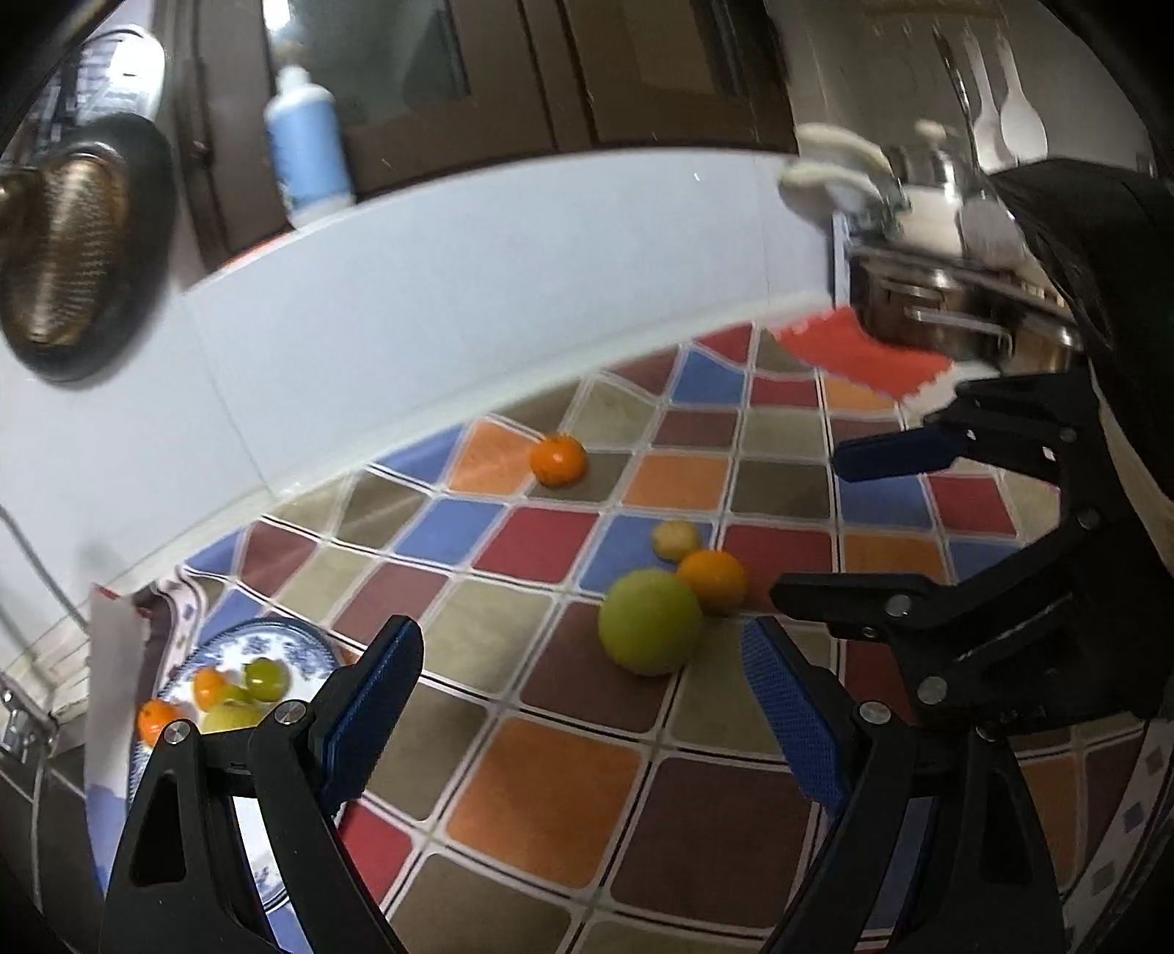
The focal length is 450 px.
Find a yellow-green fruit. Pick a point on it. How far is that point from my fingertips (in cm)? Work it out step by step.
Where the fingertips would meet: pixel (581, 616), depth ≈ 13.1 cm
Yellow-green fruit: pixel (650, 617), depth ≈ 18.7 cm
Ahead = object depth − fingertip depth = 18.7 − 13.1 = 5.6 cm
Right of the fingertips ≈ 2.9 cm
Down from the fingertips ≈ 1.6 cm
Distance = √(ahead² + right² + down²) = √(5.6² + 2.9² + 1.6²) = 6.5 cm
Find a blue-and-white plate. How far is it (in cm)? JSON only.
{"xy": [291, 641], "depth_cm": 24.1}
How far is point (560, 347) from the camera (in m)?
0.41
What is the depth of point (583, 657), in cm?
21.9
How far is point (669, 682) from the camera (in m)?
0.20
